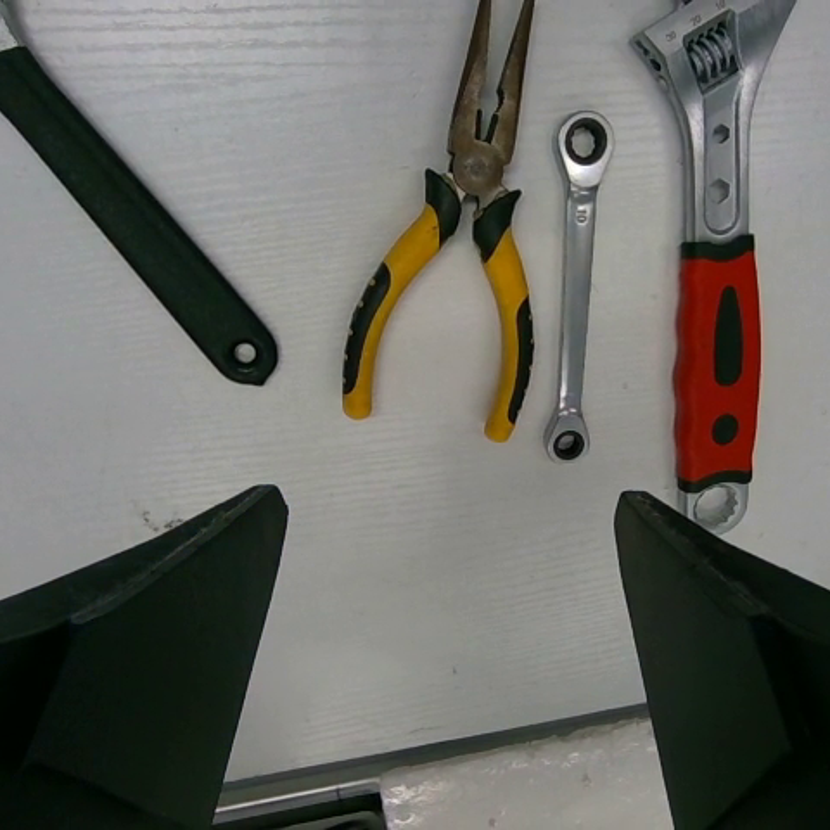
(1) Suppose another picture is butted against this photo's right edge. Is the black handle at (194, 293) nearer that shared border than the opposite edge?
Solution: No.
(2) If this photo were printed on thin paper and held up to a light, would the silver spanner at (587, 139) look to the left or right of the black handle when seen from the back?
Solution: Left.
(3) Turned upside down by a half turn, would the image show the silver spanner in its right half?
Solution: No.
